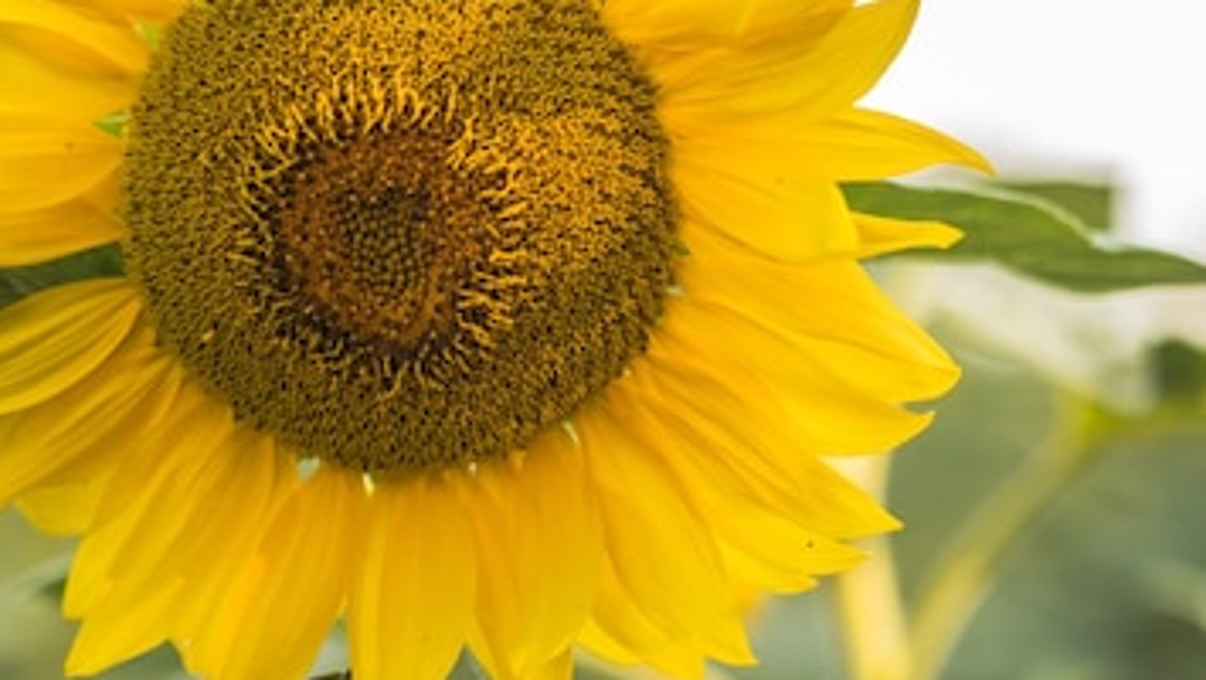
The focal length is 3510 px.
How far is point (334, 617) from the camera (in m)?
0.635
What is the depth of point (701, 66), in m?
0.622
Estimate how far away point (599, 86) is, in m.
0.632
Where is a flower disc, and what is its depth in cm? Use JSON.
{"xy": [399, 198], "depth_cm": 64.2}
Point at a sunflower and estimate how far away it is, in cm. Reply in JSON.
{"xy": [402, 202], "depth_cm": 64.2}
